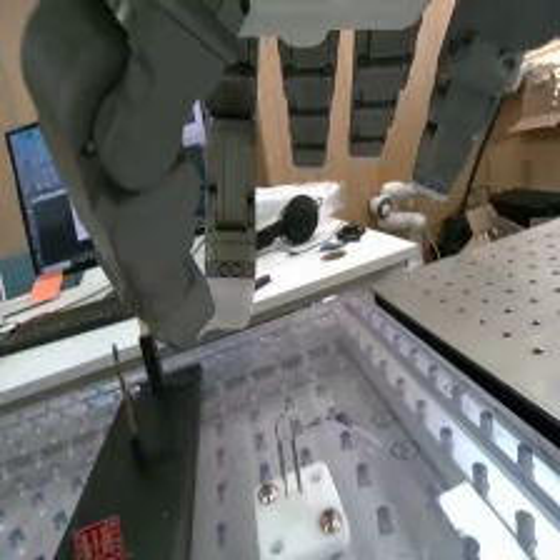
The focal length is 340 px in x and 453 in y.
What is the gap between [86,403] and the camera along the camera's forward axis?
32.1 centimetres

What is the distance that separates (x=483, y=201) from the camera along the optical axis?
10.075ft

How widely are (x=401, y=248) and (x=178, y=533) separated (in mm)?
638

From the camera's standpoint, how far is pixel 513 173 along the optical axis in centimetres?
282.1

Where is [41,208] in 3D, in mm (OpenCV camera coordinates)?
(-669, -146, 938)

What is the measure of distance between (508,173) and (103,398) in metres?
3.359

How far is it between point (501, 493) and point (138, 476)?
19.3 centimetres

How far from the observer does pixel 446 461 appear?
0.171 metres

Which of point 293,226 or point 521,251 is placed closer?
point 521,251

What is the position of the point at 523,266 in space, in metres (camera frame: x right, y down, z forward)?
(0.241, -0.010, 0.341)

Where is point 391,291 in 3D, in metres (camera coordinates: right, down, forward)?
(0.116, 0.010, 0.370)

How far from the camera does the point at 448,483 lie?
16.0 cm

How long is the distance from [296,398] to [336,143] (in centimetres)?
247.5

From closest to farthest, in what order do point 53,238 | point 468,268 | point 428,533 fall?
point 428,533 → point 468,268 → point 53,238

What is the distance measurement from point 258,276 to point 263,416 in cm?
56.3

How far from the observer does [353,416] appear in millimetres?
217

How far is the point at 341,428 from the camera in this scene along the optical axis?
20.9 centimetres

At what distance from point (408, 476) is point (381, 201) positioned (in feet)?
8.197

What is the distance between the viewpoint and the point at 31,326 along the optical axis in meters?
0.866

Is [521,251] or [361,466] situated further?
[521,251]

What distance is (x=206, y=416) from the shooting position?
0.256m

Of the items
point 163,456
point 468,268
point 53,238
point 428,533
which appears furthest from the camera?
point 53,238

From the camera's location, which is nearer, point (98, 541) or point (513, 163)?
point (98, 541)
